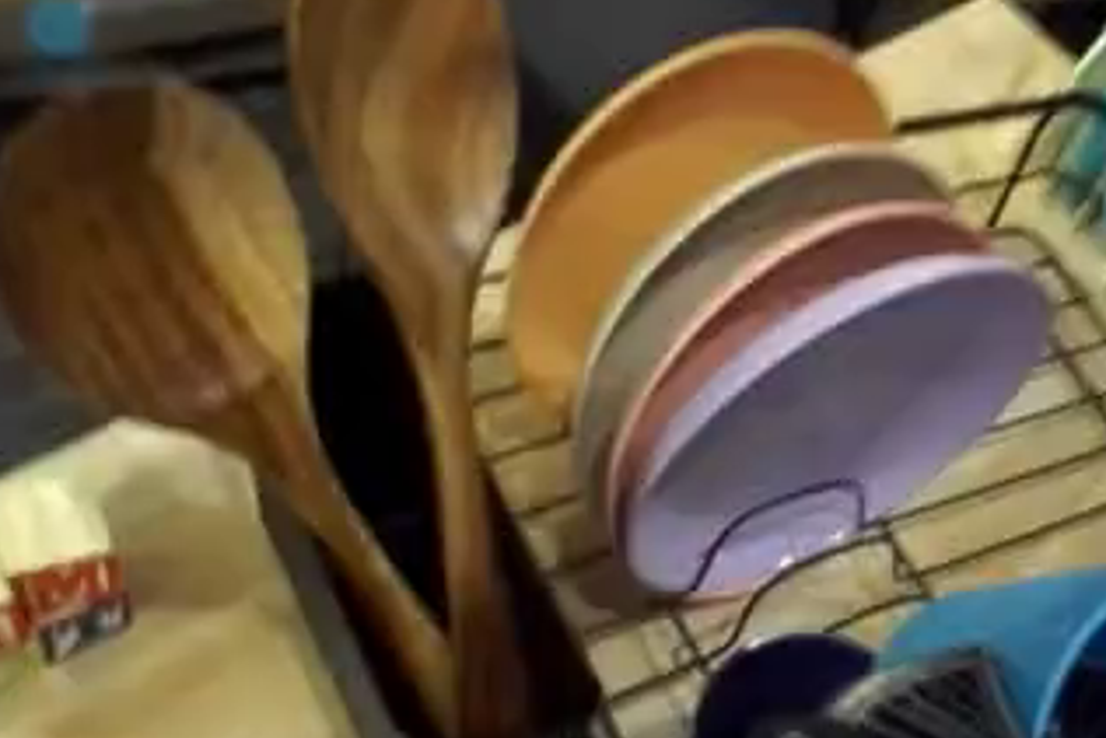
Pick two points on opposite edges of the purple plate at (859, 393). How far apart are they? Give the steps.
Physical size ≈ 16.9 cm
Opposite edges: (634, 575), (1020, 267)
Size in pixels = √((1020 − 634)² + (575 − 267)²) = 494 px
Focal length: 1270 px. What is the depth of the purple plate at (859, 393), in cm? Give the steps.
Distance = focal length × physical size / size in pixels = 1270 × 16.9 / 494 = 43.4 cm
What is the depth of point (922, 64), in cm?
72.8
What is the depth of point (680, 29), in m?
1.260
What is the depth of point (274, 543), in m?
0.421
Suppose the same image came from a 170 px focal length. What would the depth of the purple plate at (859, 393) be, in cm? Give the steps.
Distance = focal length × physical size / size in pixels = 170 × 16.9 / 494 = 5.8 cm
